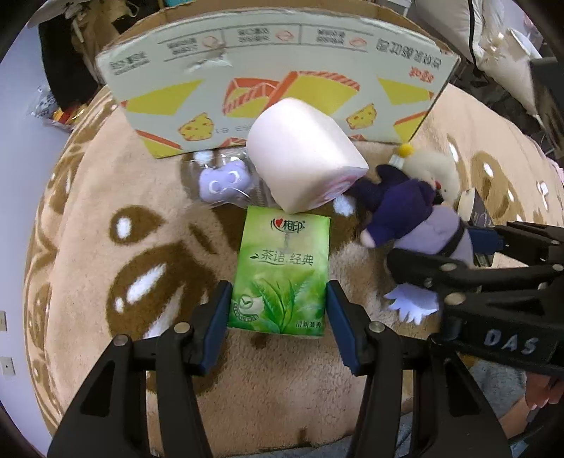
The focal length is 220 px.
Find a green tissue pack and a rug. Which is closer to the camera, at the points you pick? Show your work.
Green tissue pack: at (280, 275), depth: about 10.8 cm
Rug: at (106, 247), depth: about 14.2 cm
Compare the depths: 10.8 < 14.2
Closer to the camera: green tissue pack
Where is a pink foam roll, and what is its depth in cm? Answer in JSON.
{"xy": [303, 159], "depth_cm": 9.2}
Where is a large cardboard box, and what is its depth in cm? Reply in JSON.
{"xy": [275, 88], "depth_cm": 11.8}
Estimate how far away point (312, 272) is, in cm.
11.0
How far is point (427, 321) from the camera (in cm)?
13.9
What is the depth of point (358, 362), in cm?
6.1
